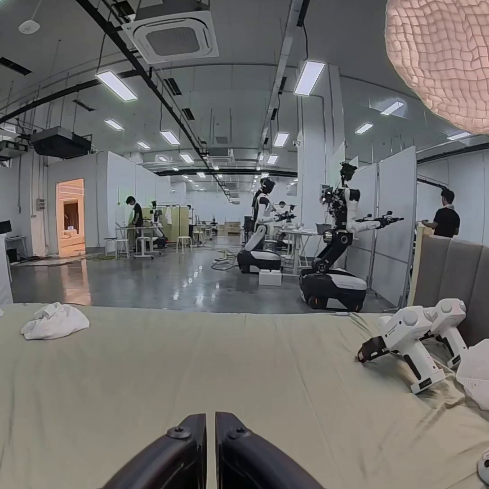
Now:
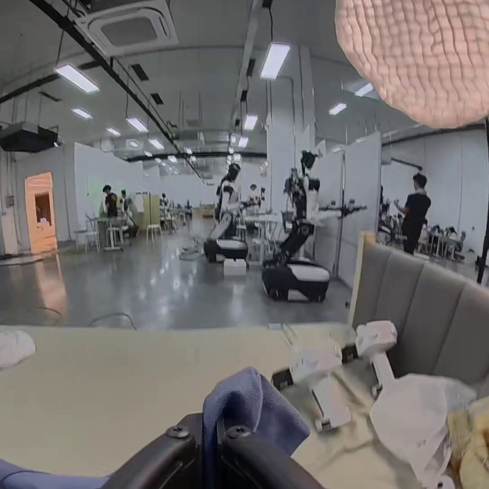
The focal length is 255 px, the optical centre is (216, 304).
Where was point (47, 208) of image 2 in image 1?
[75, 215]
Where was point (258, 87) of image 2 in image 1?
[290, 105]
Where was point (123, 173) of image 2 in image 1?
[151, 187]
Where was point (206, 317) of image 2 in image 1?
hidden
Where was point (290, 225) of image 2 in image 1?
[330, 234]
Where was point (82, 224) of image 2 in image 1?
[111, 231]
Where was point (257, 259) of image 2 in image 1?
[290, 271]
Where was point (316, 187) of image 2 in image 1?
[356, 198]
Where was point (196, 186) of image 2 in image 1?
[222, 203]
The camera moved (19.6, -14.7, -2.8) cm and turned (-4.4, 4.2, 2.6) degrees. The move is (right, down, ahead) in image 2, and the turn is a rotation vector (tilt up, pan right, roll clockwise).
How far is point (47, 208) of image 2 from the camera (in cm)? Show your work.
In image 1: (75, 215)
Lens distortion: too large to triangulate
Depth ~ 598.5 cm
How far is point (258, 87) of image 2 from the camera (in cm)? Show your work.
In image 1: (290, 105)
Lens distortion: too large to triangulate
Depth ~ 471.3 cm
